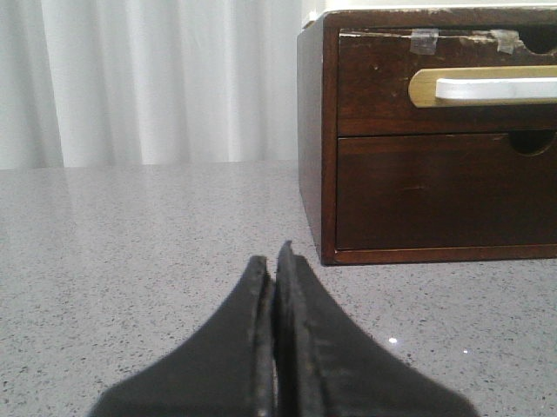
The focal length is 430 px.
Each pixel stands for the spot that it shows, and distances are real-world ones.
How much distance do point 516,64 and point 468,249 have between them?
15.7 centimetres

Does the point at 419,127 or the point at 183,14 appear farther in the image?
the point at 183,14

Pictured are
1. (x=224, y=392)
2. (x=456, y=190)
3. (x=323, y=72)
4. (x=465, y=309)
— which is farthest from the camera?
(x=456, y=190)

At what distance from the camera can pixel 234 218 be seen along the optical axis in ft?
1.68

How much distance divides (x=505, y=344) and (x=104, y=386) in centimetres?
24.5

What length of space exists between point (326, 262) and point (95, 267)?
0.21m

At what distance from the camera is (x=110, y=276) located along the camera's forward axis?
378mm

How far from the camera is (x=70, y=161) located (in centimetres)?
79.8

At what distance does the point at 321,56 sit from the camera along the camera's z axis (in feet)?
1.12

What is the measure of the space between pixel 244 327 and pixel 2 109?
0.86 m

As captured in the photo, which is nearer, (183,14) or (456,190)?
(456,190)

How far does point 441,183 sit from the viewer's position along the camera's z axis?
35.9 cm

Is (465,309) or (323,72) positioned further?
(323,72)

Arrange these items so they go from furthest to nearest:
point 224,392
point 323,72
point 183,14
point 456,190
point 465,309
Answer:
point 183,14, point 456,190, point 323,72, point 465,309, point 224,392

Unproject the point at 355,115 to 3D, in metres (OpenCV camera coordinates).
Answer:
(0.061, -0.059, 0.342)

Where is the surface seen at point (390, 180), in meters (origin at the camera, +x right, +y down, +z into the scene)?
(0.093, -0.008, 0.357)

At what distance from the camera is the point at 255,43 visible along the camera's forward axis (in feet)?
2.44

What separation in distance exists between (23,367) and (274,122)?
0.60 m

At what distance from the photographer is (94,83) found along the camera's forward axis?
752 mm

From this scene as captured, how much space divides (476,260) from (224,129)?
52.6 cm

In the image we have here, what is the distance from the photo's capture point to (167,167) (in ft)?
2.60

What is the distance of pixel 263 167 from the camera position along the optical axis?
0.77 meters

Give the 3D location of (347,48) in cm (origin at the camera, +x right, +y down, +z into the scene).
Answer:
(5.2, -10.8, 32.7)
